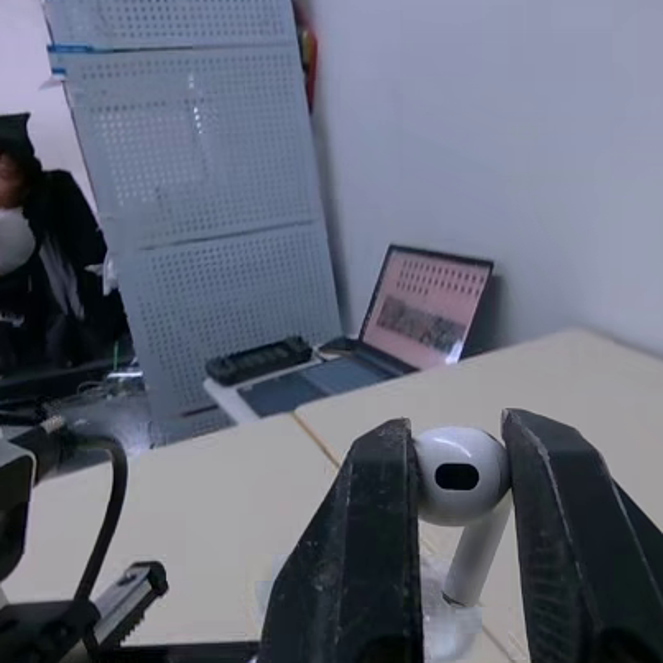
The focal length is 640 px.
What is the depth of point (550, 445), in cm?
8.5
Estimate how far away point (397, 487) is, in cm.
7.4
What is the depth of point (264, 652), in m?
0.06
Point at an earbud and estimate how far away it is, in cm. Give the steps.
Position in the image: (463, 461)
Opposite edges: (459, 427), (466, 524)
Size in the image = √((466 - 459)² + (524 - 427)²) = 97 px
True size ≈ 1.4 cm
Distance from the camera = focal length × true size / size in the image = 640 × 1.4 / 97 = 9.2 cm
